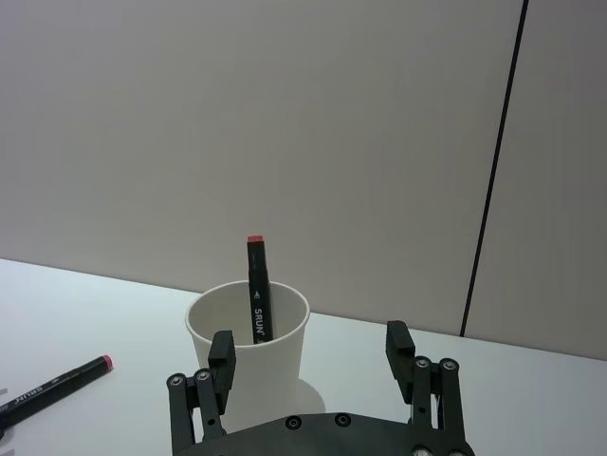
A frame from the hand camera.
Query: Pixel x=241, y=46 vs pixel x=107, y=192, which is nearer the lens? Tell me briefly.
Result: It's pixel x=241, y=46.
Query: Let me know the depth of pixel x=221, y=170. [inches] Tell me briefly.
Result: Somewhere near 16.9 inches.
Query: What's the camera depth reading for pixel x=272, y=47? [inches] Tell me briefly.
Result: The depth is 14.4 inches.
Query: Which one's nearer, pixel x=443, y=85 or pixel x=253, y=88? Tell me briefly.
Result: That's pixel x=443, y=85.
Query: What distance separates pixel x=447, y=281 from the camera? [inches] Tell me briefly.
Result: Roughly 15.6 inches from the viewpoint.
